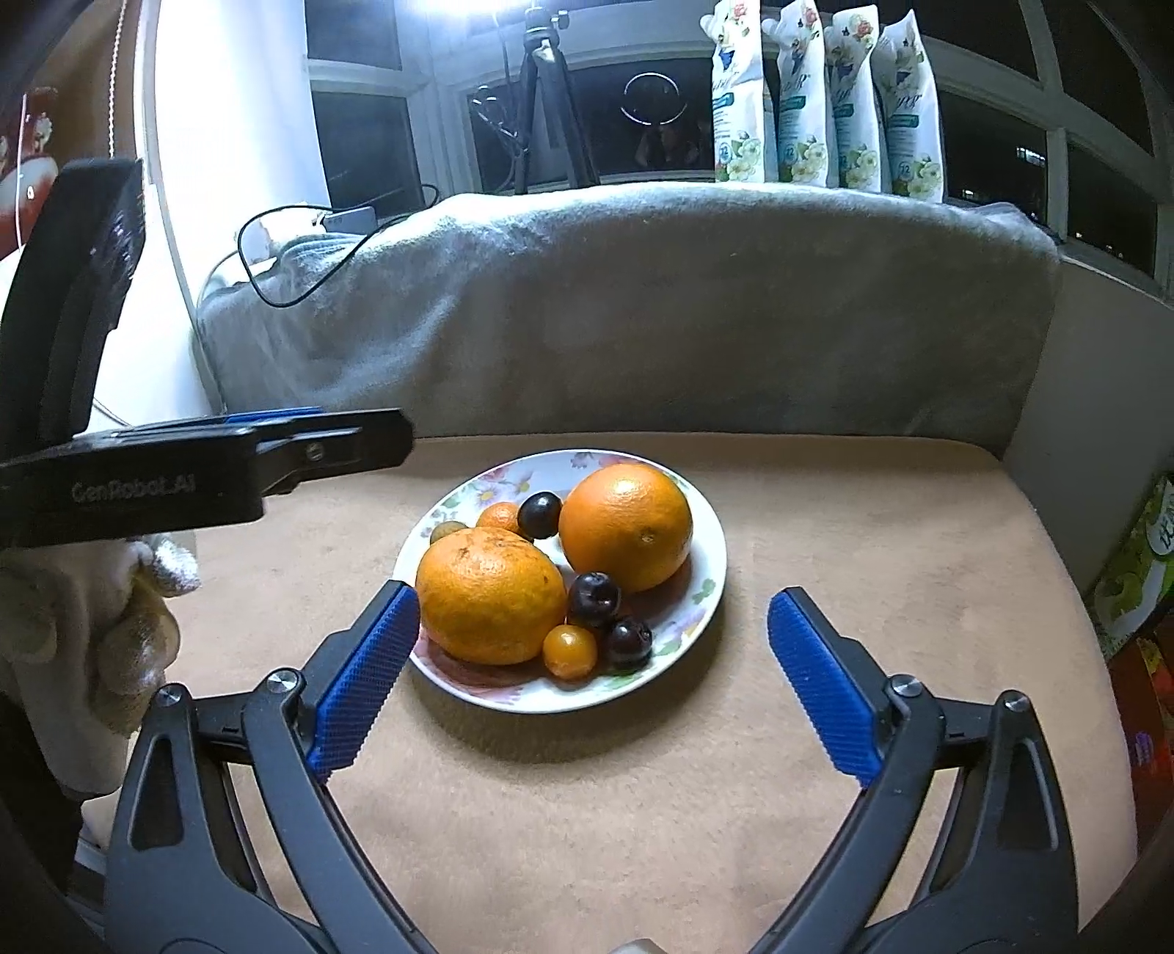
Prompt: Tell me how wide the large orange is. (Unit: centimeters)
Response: 6.3 centimeters

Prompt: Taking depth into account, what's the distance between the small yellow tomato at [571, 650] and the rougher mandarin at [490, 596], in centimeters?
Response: 4.0 centimeters

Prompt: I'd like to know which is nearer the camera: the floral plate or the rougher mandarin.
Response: the rougher mandarin

